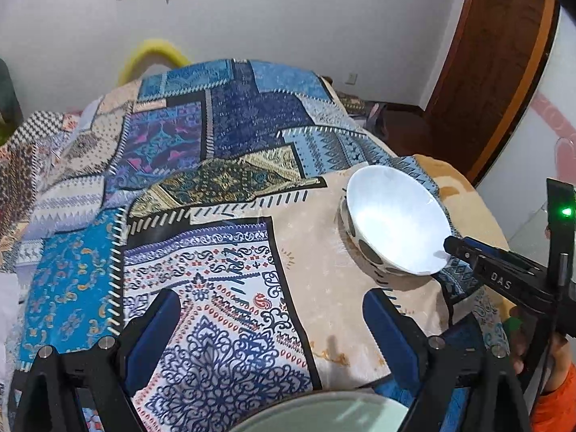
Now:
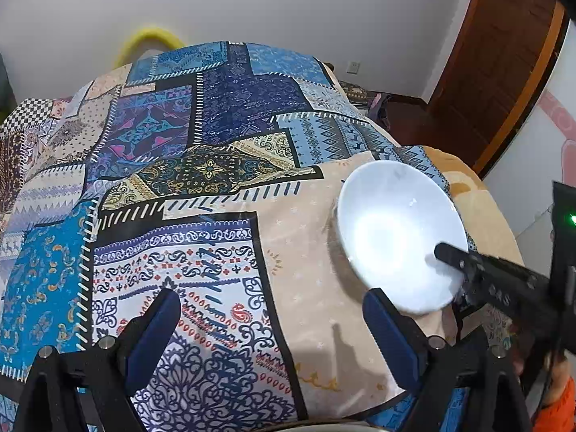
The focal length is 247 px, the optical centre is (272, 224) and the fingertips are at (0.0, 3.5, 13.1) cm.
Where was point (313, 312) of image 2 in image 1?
[323, 298]
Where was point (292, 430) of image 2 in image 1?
[310, 397]
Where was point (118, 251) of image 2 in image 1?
[148, 252]
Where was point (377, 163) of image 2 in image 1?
[371, 167]
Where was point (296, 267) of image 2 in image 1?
[307, 262]
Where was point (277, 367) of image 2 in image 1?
[294, 344]
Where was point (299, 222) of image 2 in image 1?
[307, 224]
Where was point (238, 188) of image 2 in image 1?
[254, 197]
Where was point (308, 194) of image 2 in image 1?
[314, 201]
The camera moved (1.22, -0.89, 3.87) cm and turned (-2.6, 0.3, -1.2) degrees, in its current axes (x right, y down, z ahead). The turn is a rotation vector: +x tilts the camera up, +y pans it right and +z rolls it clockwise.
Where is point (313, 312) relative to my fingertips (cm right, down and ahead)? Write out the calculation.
In image 1: (323, 298)
Lens distortion: small
Corrected for the turn = (323, 298) rotated by (2.6, -0.3, 1.2) degrees = (320, 287)
Parallax in y = 287 - 312 = -25 px
Pixels from centre = 287 - 224 = 63 px
Depth = (focal length * move down - pixels from centre * move ahead) / parallax = (247 * (-0.89) - 63 * 3.87) / (-25) = (-219.83 - 243.81) / (-25) = -463.64 / (-25) = 18.5 cm
Right of the camera ~ 3.2 cm
Down from the camera ~ 7.0 cm
From the fingertips = (right, down, depth) - fingertips = (3.2, 7.0, 18.5) - (0.0, 3.5, 13.1) = (3.2, 3.5, 5.4) cm
If I closed now, would that point be between the fingertips? no
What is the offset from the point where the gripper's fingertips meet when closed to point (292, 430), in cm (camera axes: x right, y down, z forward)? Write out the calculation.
In image 1: (310, 397)
Lens distortion: too large to triangulate
Estimated depth ~ 11.4 cm
Right of the camera ~ 1.3 cm
Down from the camera ~ 12.9 cm
From the fingertips = (right, down, depth) - fingertips = (1.3, 12.9, 11.4) - (0.0, 3.5, 13.1) = (1.3, 9.4, -1.7) cm
If I closed now, would that point be between the fingertips? no
